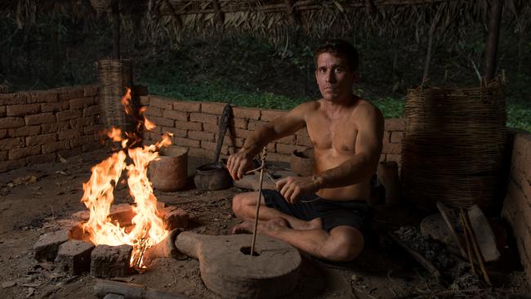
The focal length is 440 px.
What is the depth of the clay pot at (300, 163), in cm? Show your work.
Edge pixels: (306, 148), (306, 176)
Actual span ≈ 30.0 cm
Span in the image = 176 - 148 = 28 px
Distance from the camera = focal length · actual span / span in the image = 440 · 30.0 / 28 = 471.4 cm
